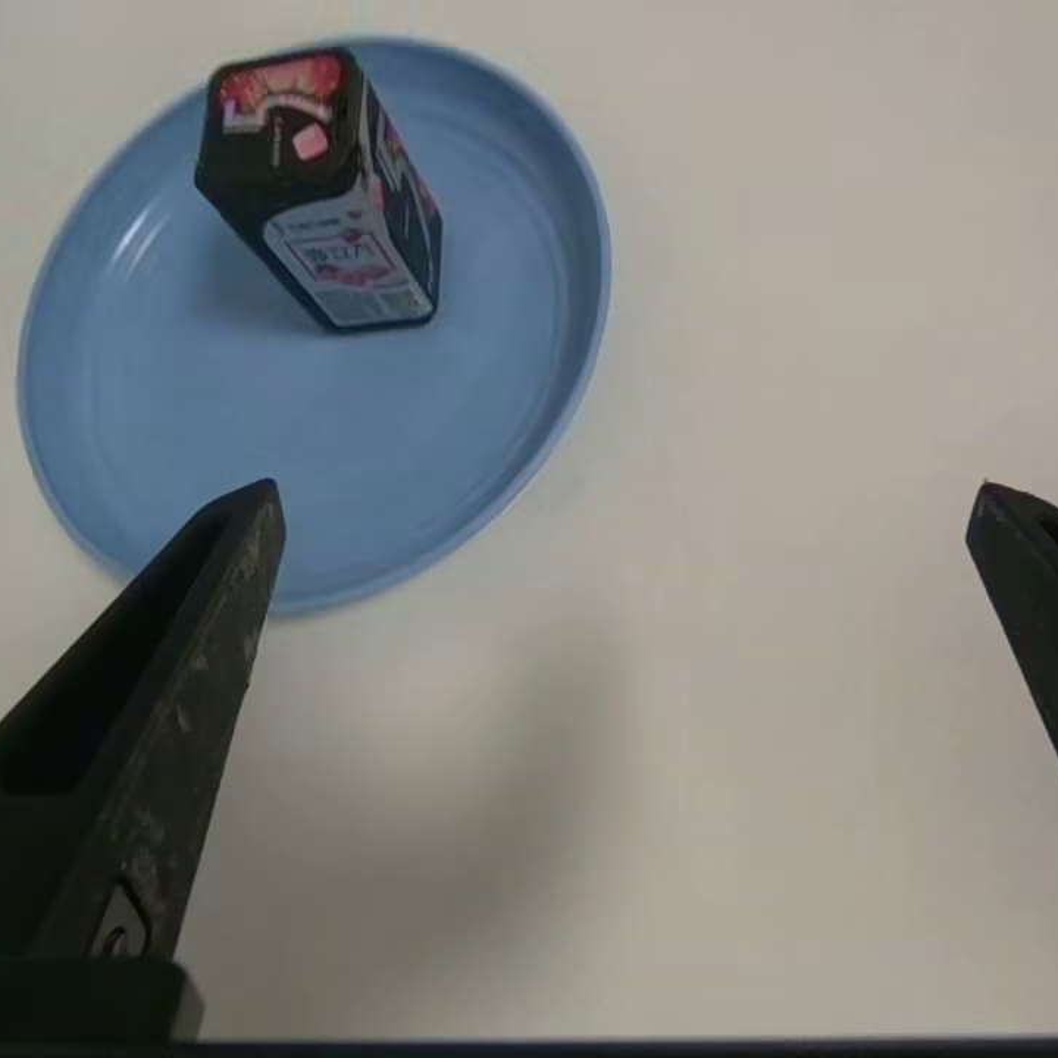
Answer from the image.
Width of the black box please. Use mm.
I'd put it at 52 millimetres.
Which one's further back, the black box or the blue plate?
It would be the blue plate.
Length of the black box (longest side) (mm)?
83 millimetres end to end.
